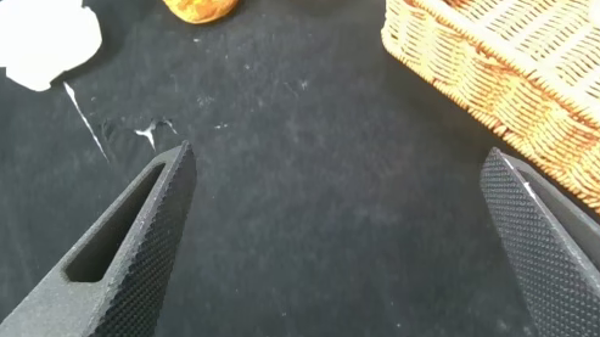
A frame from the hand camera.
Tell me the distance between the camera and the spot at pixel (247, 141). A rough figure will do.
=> approximately 0.30 metres
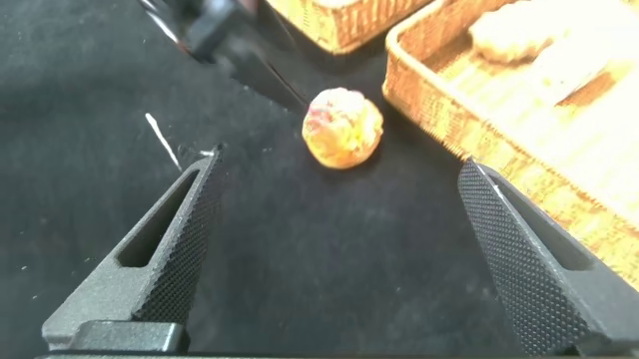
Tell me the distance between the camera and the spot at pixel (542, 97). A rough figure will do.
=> approximately 0.34 metres
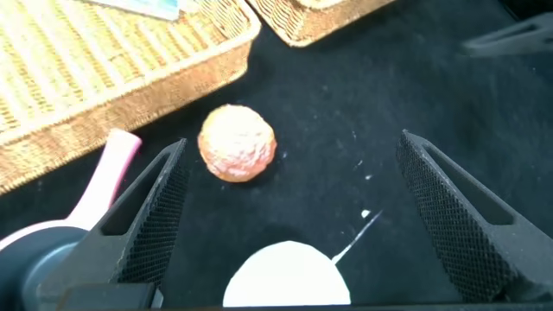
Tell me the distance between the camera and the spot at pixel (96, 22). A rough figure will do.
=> approximately 0.31 metres
